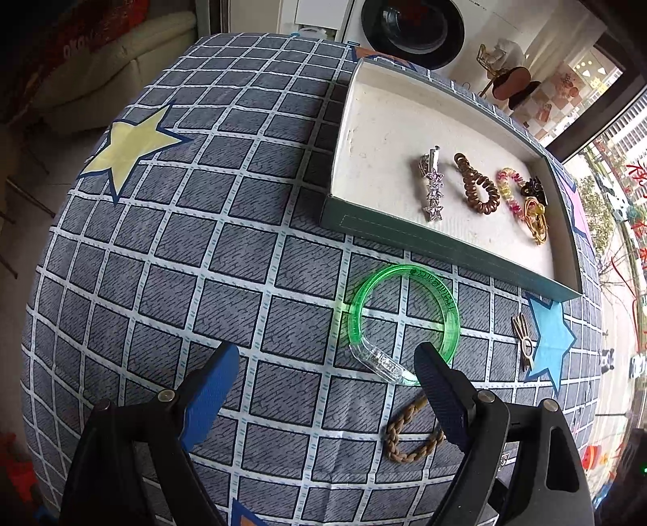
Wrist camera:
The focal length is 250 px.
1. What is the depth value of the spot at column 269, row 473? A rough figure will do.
5 in.
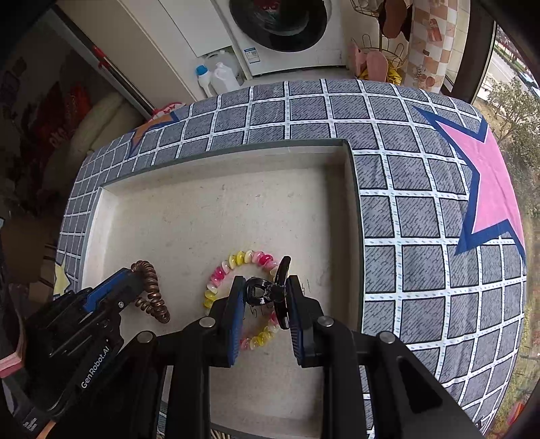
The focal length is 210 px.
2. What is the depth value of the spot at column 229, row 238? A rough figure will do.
6 in.
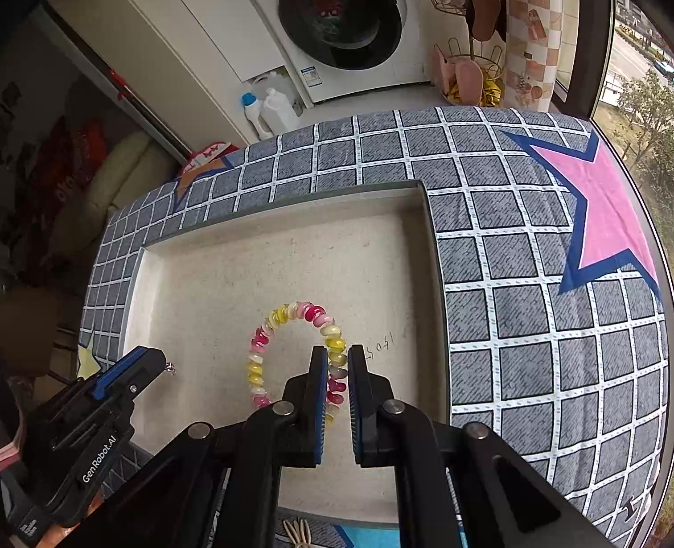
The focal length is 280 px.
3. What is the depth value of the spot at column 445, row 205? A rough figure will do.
8 in.
